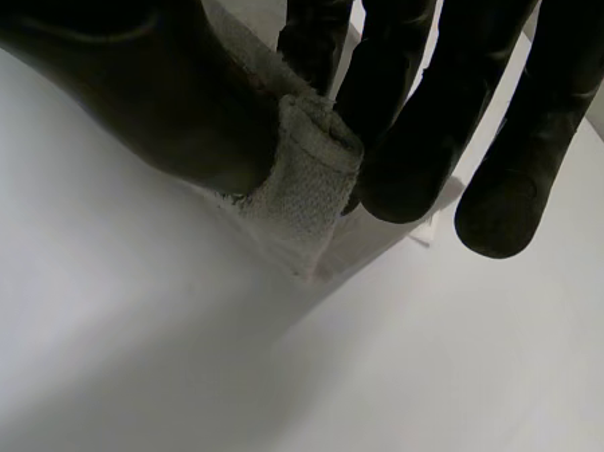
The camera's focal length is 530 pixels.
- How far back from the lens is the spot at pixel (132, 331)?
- approximately 252 mm
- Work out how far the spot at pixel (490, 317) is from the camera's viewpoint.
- approximately 385 mm
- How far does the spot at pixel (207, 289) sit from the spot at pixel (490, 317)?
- approximately 220 mm
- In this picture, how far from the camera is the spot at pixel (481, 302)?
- approximately 387 mm
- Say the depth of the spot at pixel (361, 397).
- approximately 300 mm
